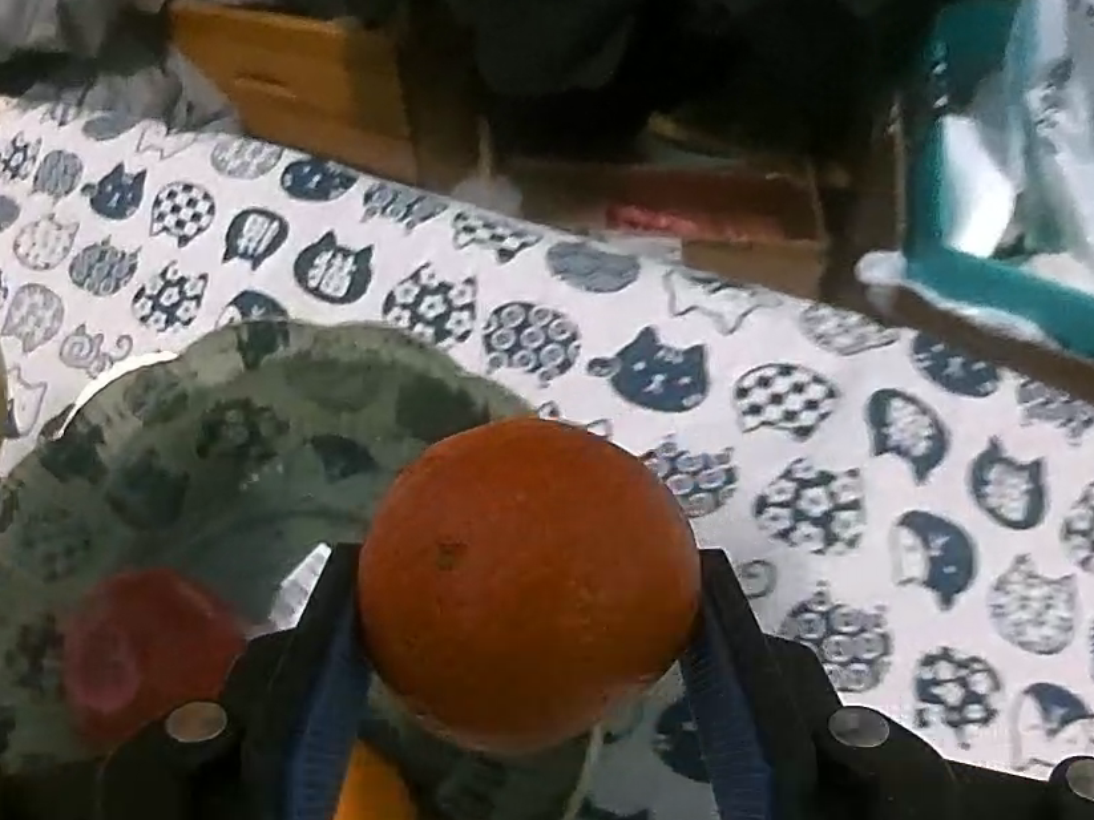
To grasp the orange near 528,588, the gripper must open about 44 millimetres.
In this photo, of the orange near 528,588 and the red fruit near 150,642, the one closer to the camera is the orange.
The distance between the lens and the cat-print cloth near 1000,564 is 268 millimetres.
